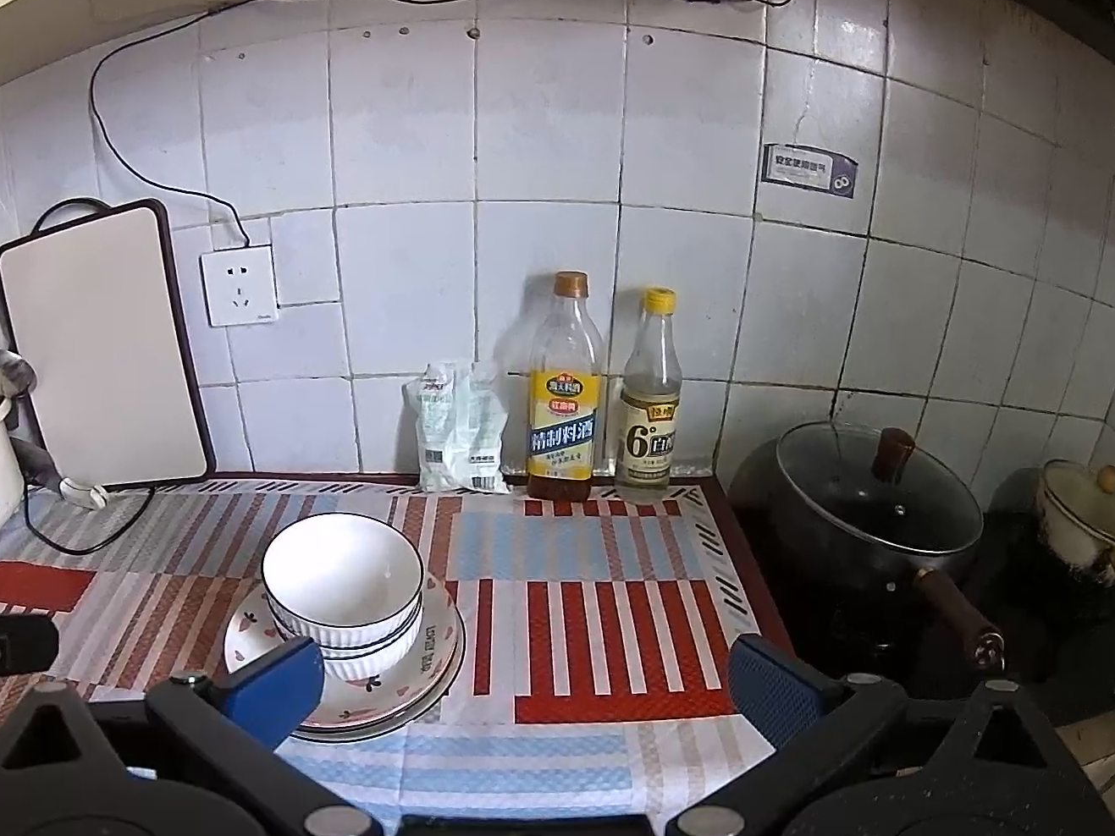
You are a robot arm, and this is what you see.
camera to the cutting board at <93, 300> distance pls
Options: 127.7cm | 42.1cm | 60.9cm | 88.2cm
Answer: 60.9cm
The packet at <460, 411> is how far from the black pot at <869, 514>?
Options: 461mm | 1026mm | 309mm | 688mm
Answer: 461mm
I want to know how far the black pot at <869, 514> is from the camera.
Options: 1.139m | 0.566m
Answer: 0.566m
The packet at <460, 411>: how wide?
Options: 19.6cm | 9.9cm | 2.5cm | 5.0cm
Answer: 9.9cm
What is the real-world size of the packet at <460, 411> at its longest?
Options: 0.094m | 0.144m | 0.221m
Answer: 0.144m
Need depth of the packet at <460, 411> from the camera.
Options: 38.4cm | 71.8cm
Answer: 71.8cm
